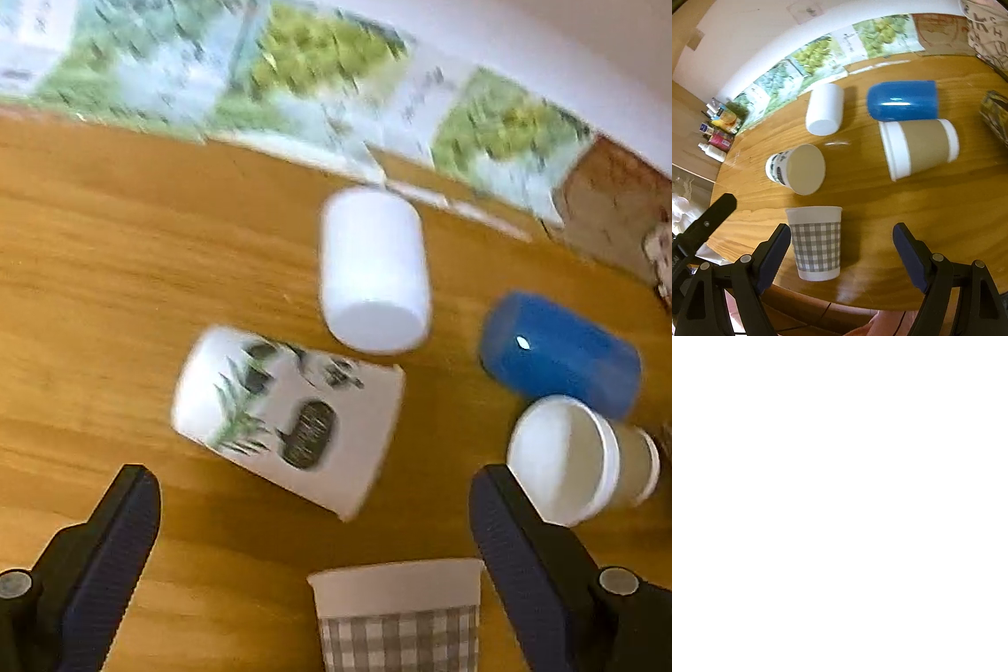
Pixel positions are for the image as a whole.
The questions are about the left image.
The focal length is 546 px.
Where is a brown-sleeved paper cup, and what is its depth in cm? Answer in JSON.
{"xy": [581, 460], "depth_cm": 25.4}
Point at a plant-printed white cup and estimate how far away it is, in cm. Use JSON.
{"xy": [287, 419], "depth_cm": 20.7}
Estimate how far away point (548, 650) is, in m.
0.071
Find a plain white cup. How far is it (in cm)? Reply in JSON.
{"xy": [373, 284], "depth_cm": 28.4}
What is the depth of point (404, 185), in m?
0.450
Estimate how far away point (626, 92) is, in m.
0.438
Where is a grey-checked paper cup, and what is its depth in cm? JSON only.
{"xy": [400, 666], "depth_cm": 16.3}
